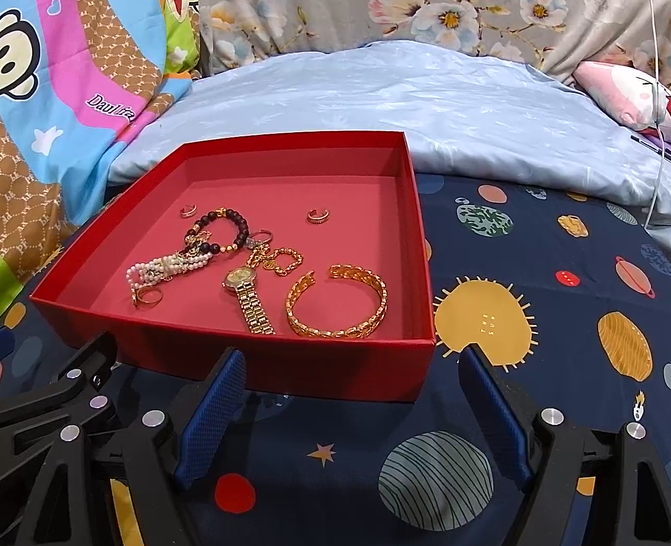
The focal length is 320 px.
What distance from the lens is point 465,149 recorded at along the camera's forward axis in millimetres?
291

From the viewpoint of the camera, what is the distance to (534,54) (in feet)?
2.405

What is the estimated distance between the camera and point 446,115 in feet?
1.258

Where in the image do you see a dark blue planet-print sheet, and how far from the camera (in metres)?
(586,334), 0.157 metres

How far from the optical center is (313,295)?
0.199 m

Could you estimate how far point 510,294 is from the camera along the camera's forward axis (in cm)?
18.8

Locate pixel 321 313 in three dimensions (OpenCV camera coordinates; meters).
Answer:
(-0.008, 0.023, 0.187)

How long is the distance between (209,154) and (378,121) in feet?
0.651

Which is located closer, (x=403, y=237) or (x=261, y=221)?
(x=403, y=237)

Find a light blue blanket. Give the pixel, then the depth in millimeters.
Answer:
[403, 98], 455 millimeters

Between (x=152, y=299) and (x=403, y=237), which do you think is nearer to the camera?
(x=152, y=299)

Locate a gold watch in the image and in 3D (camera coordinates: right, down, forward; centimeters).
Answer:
(249, 298), at (-5.2, 1.5, 19.2)

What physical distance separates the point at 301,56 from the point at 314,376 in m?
1.011

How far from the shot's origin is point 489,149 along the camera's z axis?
0.290 meters

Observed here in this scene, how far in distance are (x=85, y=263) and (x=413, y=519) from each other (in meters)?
0.261

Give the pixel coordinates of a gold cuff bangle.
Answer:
(336, 301)

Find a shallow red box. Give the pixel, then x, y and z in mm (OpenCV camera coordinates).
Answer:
[267,361], at (-28, 36, 127)

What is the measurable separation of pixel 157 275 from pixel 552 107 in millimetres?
785

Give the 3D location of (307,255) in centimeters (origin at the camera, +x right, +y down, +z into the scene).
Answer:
(-2.0, -1.3, 22.9)

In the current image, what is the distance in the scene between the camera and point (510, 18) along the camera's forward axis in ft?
2.182

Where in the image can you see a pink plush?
[634, 98]

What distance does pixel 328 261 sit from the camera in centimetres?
22.3

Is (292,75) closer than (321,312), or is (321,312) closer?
(321,312)
